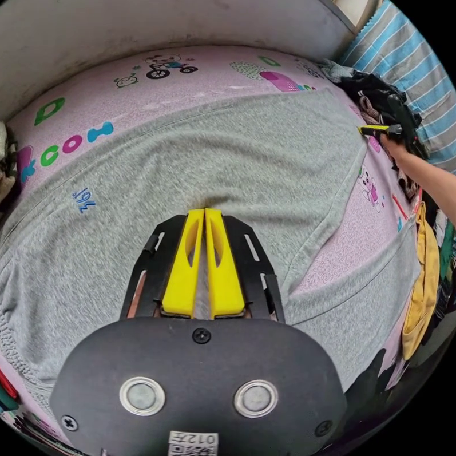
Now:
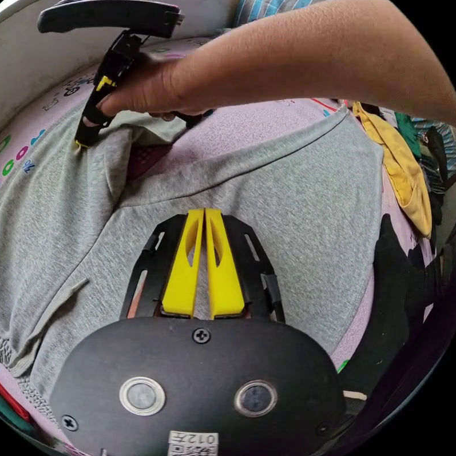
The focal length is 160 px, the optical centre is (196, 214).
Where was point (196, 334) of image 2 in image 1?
on the gripper
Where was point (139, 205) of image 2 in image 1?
hidden
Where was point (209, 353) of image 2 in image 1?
on the gripper
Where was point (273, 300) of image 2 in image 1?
on the gripper
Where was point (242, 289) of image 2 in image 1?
on the gripper
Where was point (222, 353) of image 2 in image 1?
on the gripper
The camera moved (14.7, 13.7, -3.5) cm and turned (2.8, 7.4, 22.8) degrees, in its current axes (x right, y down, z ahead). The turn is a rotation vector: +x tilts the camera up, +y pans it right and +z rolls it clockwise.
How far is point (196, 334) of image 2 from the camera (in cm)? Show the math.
In image 1: it moves with the camera, so can't triangulate
Depth ≈ 4.8 cm
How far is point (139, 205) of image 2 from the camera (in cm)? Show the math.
In image 1: hidden, so can't triangulate
Depth ≈ 18.3 cm
